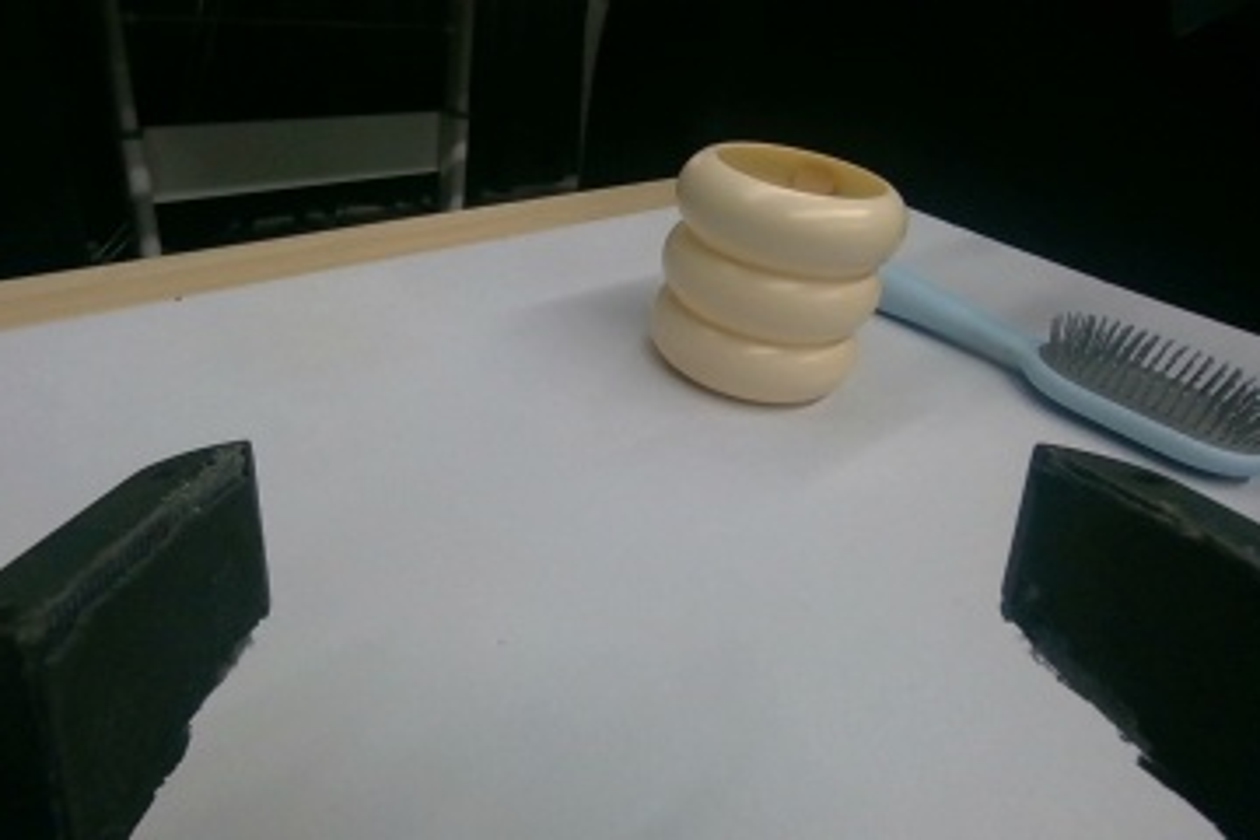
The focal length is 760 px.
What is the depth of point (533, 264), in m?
0.455
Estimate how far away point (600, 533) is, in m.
0.272
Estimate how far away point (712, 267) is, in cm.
33.1
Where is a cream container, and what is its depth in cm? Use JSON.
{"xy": [778, 267], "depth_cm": 31.6}
